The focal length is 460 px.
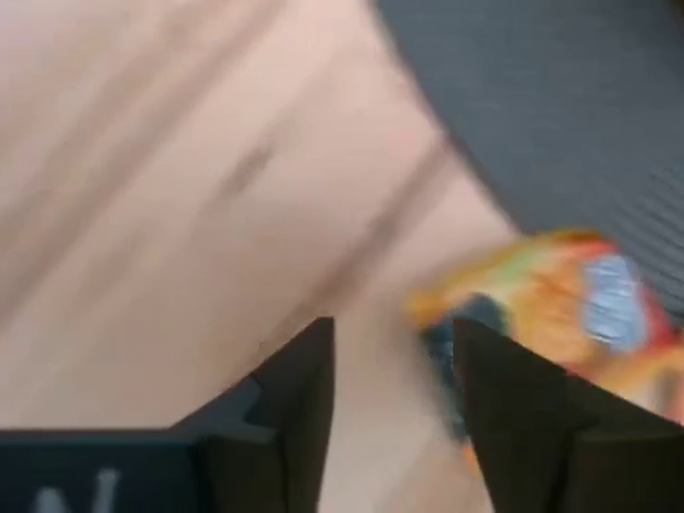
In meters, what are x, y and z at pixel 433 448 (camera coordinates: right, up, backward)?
(0.027, -0.056, -0.133)

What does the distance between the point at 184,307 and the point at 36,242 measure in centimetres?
4.0

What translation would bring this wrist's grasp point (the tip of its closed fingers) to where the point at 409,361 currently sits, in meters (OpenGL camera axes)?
(0.006, -0.010, -0.023)

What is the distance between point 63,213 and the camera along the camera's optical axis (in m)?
0.119

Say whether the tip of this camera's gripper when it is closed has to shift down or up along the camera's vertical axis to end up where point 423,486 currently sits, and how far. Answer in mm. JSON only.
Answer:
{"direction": "down", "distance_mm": 47}

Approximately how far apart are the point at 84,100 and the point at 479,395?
11.9 cm

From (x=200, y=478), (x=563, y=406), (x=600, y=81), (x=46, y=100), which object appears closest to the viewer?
(x=200, y=478)

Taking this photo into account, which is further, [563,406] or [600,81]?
[600,81]

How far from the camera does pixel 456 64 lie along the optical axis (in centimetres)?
13.4

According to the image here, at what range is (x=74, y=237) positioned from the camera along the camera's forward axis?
0.392ft

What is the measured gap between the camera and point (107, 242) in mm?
121

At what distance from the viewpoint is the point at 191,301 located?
124 mm

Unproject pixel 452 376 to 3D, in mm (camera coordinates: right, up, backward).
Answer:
(31, -34, -129)

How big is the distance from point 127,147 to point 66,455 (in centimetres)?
10.3

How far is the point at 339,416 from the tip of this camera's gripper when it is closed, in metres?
0.035

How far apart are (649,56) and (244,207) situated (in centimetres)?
13.6

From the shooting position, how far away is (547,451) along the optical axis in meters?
0.063

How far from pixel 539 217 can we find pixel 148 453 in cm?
12.9

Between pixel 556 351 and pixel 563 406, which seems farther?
pixel 556 351

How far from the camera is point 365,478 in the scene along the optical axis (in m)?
0.130

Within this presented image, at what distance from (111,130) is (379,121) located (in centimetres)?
7.2

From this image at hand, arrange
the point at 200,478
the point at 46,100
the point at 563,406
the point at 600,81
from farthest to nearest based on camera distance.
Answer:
1. the point at 600,81
2. the point at 46,100
3. the point at 563,406
4. the point at 200,478

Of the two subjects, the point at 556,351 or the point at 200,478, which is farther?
the point at 556,351

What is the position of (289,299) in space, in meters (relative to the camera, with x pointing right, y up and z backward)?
(-0.014, -0.012, -0.127)

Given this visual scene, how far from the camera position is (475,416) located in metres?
0.089

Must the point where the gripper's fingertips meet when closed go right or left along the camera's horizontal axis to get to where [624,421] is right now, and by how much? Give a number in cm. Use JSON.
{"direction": "right", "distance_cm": 2.3}

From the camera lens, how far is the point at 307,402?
0.073 m
